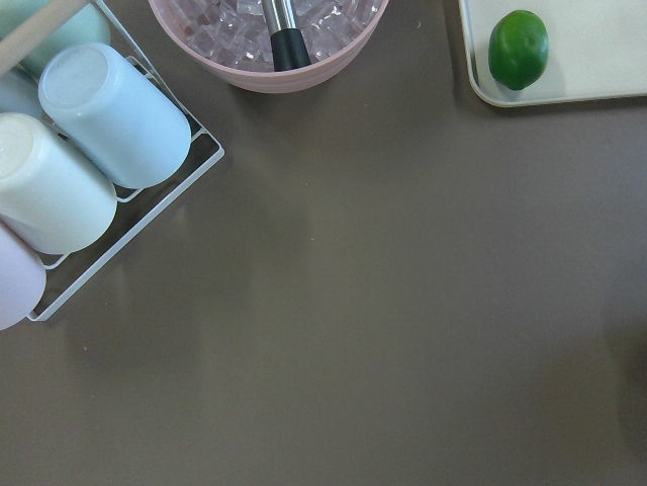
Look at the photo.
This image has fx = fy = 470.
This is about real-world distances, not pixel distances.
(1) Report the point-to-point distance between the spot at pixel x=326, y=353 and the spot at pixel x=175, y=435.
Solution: 14.7 cm.
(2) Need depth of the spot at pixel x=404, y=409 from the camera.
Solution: 40.5 cm.
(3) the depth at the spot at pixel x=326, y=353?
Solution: 41.3 cm.
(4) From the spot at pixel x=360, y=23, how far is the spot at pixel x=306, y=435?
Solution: 34.9 cm.
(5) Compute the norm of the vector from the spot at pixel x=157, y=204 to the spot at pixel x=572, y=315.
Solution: 38.6 cm.
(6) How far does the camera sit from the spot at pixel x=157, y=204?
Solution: 43.2 cm.
